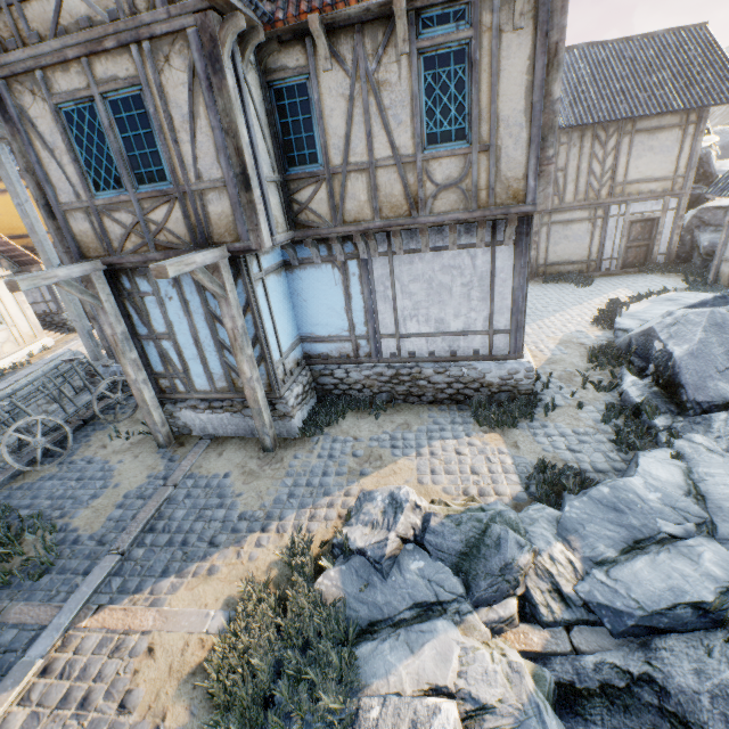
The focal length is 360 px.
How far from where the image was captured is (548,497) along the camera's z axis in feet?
18.8

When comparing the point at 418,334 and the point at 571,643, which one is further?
the point at 418,334

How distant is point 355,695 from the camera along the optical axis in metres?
3.55

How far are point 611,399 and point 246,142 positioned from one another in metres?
8.02

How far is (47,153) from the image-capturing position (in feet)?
19.8

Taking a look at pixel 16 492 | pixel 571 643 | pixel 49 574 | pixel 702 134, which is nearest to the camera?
pixel 571 643

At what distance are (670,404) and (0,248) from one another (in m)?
22.4

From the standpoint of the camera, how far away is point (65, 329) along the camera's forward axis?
18266 millimetres

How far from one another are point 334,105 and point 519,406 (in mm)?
6490

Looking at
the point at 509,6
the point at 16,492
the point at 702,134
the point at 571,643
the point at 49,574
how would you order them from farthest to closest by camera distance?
the point at 702,134 → the point at 16,492 → the point at 49,574 → the point at 509,6 → the point at 571,643

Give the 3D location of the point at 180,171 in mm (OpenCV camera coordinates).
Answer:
(-2892, -3035, 5730)

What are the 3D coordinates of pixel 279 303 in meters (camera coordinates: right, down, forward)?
(-1.79, -1.29, 7.70)

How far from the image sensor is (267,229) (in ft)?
19.9

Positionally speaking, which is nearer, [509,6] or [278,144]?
[509,6]

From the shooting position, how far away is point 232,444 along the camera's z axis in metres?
8.02

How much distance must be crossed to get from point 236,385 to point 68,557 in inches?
150

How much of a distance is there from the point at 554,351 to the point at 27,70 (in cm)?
1202

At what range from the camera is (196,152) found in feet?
18.2

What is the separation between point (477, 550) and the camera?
464 centimetres

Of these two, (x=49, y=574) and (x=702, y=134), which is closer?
(x=49, y=574)

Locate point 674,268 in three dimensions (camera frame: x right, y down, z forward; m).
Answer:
(12.95, -4.02, 15.21)

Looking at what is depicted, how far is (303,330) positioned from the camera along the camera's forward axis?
28.1 feet

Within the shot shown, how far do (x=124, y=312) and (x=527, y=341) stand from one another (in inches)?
409
